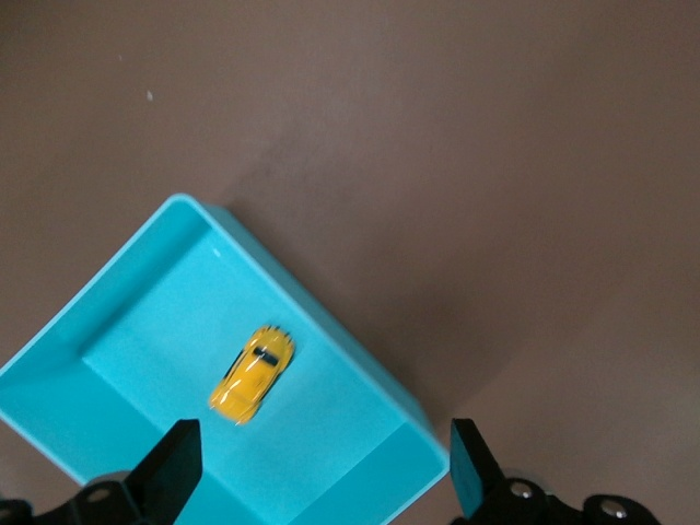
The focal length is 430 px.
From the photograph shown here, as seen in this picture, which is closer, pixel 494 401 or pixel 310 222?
pixel 310 222

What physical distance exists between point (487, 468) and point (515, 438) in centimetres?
39.2

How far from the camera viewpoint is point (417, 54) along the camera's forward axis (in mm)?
397

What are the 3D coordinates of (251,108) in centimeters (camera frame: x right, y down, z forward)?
(-9.8, -15.1, 40.3)

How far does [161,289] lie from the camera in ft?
1.408

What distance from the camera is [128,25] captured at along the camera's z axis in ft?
1.283

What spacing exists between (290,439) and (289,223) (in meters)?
0.233

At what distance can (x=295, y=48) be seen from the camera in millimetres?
395

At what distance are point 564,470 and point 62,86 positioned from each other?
649mm

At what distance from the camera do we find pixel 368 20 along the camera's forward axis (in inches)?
15.44

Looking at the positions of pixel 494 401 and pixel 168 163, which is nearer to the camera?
pixel 168 163

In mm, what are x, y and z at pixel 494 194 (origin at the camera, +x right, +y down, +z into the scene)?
(140, -72, 418)

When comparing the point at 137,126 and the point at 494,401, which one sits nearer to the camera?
the point at 137,126

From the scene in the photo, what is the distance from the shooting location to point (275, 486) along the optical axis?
467 mm

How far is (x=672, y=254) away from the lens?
0.429 m

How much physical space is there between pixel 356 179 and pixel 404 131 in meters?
0.065

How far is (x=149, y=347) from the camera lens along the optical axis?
17.30 inches
